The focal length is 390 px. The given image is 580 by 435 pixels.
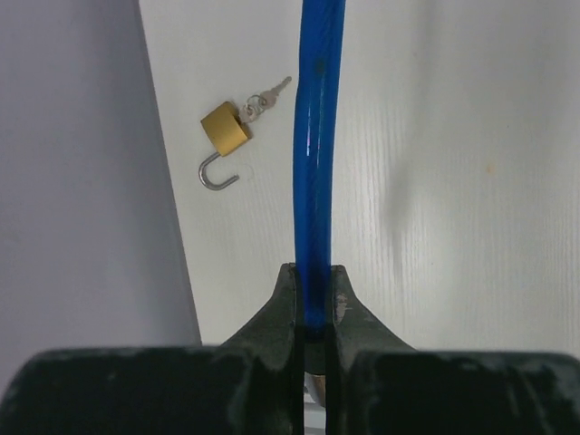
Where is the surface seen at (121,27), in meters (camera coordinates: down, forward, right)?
(-0.175, 0.373, -0.154)

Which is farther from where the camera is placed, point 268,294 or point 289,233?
point 268,294

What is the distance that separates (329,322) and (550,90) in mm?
269

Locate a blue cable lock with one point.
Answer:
(314,135)

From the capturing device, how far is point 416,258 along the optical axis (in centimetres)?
32.0

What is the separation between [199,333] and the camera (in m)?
0.43

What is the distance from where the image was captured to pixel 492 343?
31.4cm

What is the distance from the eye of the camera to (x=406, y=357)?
1.31 inches

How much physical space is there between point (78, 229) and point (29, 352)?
9.7 cm

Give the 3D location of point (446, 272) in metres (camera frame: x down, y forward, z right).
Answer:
(0.045, 0.314, 0.130)

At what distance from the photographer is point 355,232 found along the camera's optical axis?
33.3cm

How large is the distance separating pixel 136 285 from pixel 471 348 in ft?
1.03

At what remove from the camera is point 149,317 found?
40.5 cm

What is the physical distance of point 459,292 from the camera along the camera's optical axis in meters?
0.31

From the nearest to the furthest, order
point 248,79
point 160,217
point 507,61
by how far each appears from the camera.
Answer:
point 507,61
point 248,79
point 160,217

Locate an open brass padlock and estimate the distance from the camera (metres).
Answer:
(225, 130), 0.341 metres

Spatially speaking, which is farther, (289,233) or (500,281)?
(289,233)

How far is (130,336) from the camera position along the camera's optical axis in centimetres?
38.2

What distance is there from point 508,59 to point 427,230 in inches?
5.46
